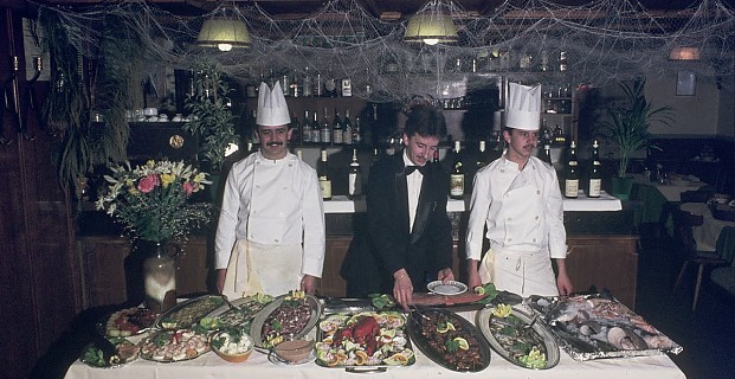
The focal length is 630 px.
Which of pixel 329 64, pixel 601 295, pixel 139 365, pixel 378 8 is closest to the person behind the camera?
pixel 139 365

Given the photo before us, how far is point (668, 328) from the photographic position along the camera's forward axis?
4906 millimetres

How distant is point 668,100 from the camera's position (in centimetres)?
1082

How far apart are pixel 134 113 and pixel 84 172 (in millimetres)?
748

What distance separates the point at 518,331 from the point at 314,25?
8.49ft

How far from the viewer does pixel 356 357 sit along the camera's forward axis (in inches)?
89.6

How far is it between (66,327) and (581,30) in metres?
3.75

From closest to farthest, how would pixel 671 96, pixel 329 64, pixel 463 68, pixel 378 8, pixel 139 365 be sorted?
pixel 139 365 < pixel 378 8 < pixel 329 64 < pixel 463 68 < pixel 671 96

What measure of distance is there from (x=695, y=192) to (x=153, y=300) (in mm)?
5456

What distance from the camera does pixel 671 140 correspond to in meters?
10.5

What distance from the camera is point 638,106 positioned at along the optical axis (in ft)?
15.8

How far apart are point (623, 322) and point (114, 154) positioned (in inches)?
132

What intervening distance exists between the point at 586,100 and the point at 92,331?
30.0 ft

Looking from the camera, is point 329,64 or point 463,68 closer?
point 329,64

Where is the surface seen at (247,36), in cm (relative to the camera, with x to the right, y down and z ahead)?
(-70, -89, 369)

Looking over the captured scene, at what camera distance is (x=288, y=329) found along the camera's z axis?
2492 mm

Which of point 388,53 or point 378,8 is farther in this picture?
point 388,53

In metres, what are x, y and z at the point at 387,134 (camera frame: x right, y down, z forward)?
(0.22, -0.59, 6.77)

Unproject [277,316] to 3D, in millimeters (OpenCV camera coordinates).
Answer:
(-369, 522, 2596)

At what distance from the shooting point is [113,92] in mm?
4285

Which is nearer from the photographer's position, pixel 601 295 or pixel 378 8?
pixel 601 295

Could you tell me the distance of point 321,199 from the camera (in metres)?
3.36

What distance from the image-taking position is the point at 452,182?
171 inches
